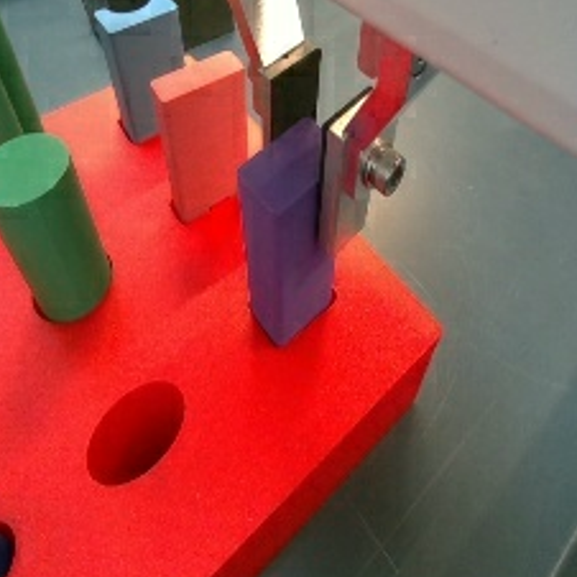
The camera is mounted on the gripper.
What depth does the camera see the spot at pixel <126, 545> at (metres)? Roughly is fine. ~0.13 m
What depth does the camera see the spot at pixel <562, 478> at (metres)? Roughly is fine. ~0.19 m
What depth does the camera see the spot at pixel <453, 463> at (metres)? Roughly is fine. ~0.19 m
